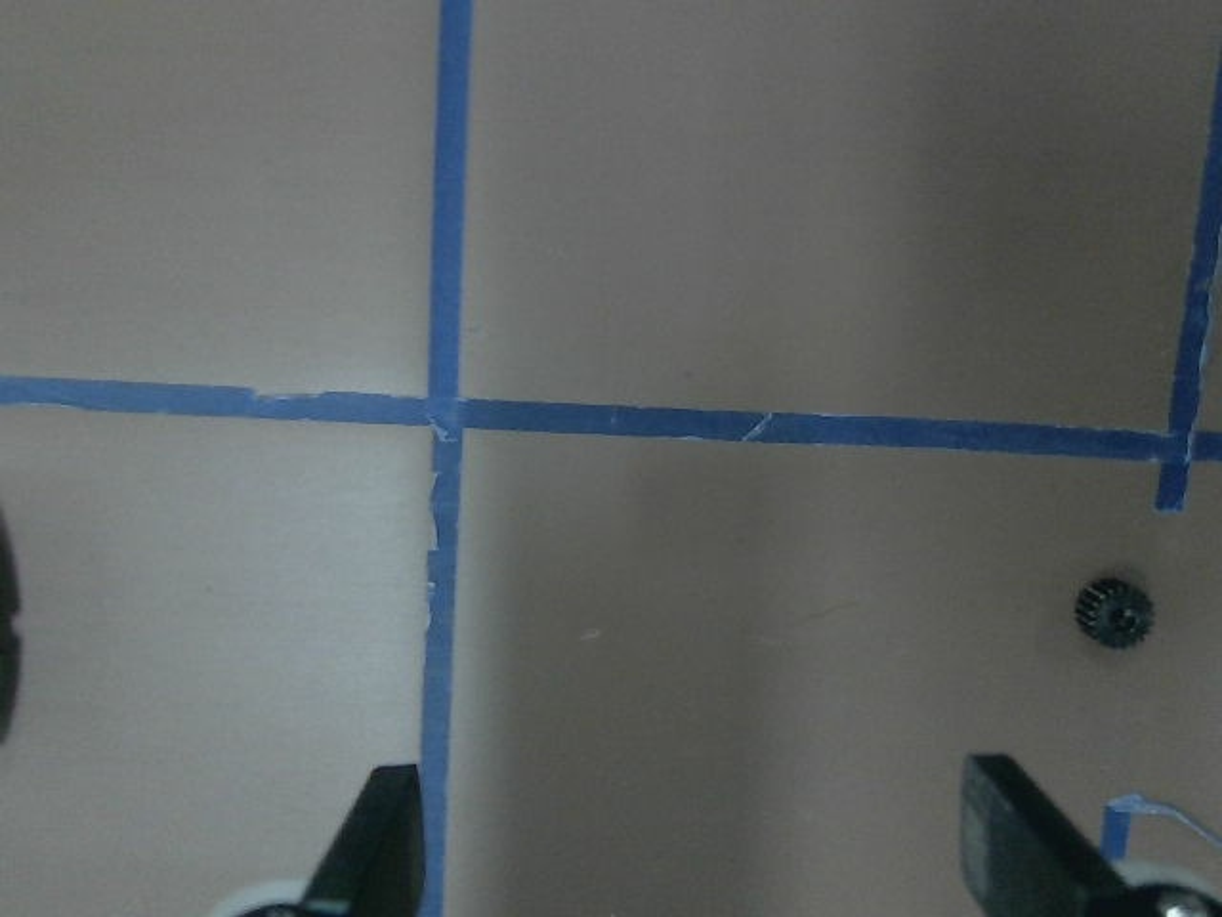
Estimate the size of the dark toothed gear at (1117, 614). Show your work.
True size ≈ 2.5 cm
Endpoints: (1078, 595), (1148, 630)
Apparent size = √((1148 − 1078)² + (630 − 595)²) = 78 px
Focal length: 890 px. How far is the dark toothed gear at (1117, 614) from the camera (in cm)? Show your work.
Depth = focal length × true size ÷ apparent size = 890 × 2.5 ÷ 78 = 28.5 cm
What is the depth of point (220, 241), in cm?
28.6
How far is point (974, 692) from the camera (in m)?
0.306
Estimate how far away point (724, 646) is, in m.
0.304
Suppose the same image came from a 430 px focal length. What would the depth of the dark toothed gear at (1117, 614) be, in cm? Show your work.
Depth = focal length × true size ÷ apparent size = 430 × 2.5 ÷ 78 = 13.8 cm
